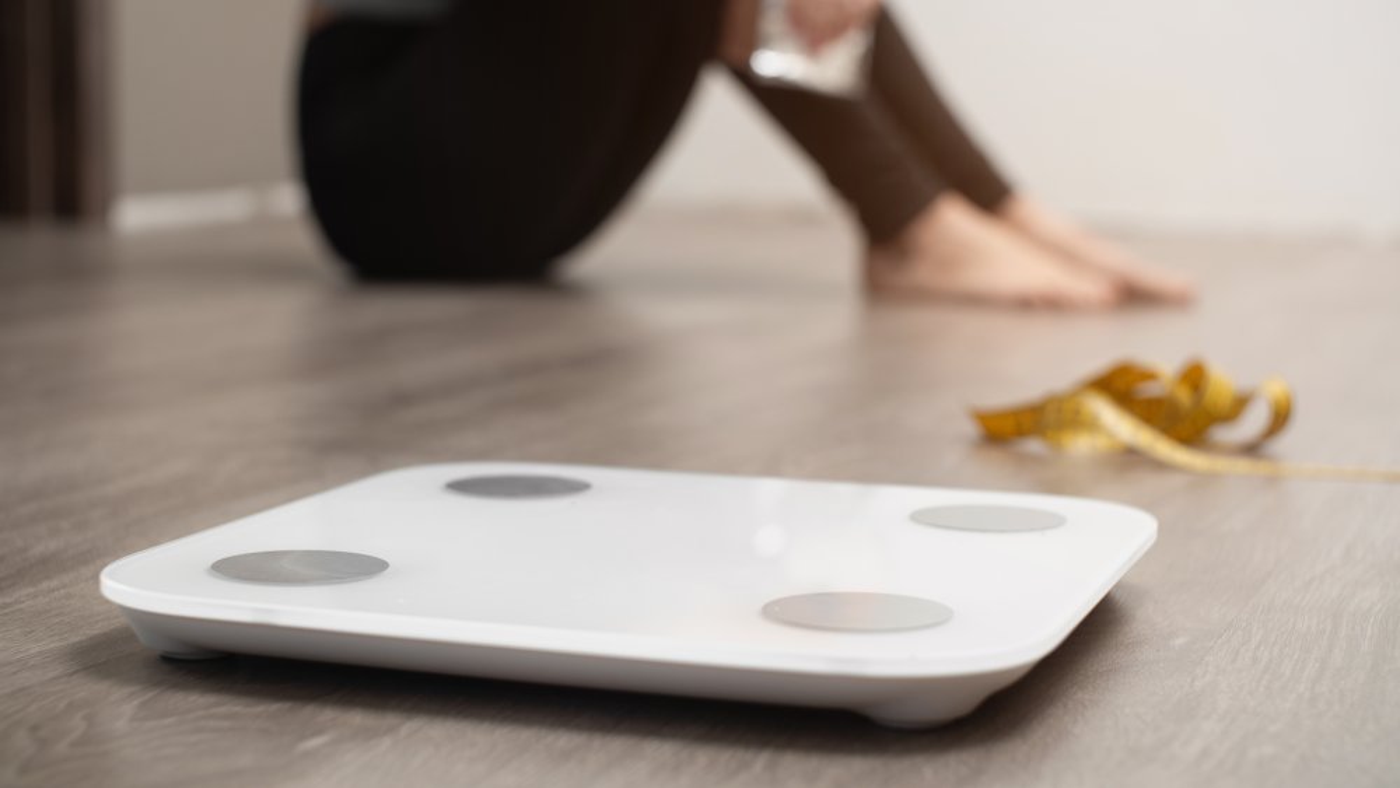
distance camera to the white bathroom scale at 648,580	35 inches
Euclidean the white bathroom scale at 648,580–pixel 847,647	3 inches
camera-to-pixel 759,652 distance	34 inches
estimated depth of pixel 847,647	34 inches
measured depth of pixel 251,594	35 inches
